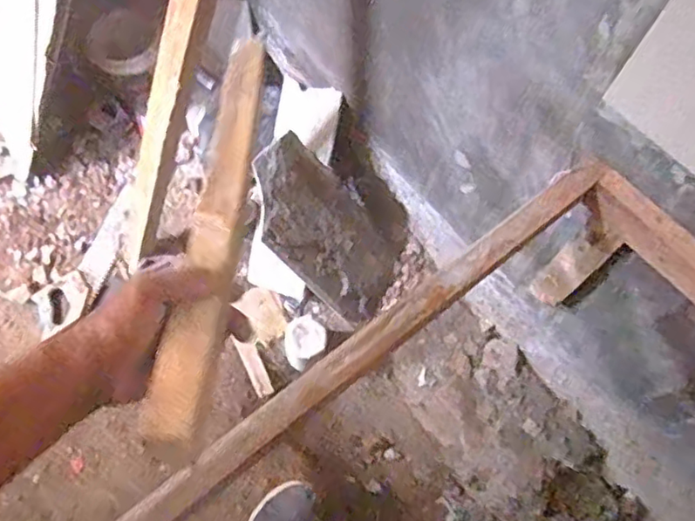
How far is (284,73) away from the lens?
142.6 cm

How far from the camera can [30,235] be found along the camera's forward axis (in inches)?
56.22

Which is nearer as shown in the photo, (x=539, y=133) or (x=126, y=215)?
(x=539, y=133)

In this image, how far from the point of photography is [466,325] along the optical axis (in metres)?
1.386

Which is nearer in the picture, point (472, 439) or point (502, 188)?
point (502, 188)

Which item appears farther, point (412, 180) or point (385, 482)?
point (385, 482)

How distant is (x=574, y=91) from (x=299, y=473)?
93.5 centimetres

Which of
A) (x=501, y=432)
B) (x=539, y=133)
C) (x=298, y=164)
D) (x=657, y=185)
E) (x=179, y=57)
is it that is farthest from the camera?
(x=501, y=432)

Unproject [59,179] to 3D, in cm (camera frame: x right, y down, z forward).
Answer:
(-72.7, -20.5, 149.8)

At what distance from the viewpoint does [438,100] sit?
1.077 m

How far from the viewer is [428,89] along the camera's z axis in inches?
42.49

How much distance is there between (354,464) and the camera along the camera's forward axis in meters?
1.490

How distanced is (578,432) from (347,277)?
1.953ft

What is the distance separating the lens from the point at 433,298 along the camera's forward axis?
72.4 cm

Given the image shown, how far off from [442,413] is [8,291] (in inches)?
40.85

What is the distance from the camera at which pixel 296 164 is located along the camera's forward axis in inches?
47.60

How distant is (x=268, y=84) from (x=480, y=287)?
68.9cm

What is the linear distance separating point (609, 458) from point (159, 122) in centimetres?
116.7

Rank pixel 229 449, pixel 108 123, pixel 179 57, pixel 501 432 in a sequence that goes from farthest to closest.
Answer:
pixel 108 123, pixel 501 432, pixel 179 57, pixel 229 449

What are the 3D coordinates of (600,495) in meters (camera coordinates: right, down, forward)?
(0.548, 0.510, 1.370)

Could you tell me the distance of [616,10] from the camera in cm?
68.4

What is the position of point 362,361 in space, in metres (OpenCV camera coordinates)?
(0.016, 0.114, 0.695)

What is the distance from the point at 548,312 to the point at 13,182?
1291 mm
